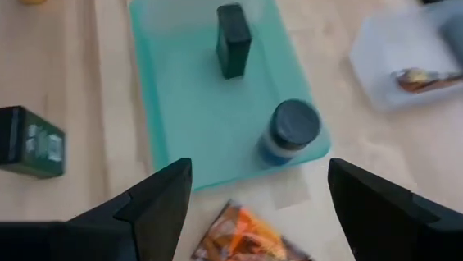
Determine whether the packet located at (250, 240) is within 27 centimeters of the end-effector fingertips. Yes
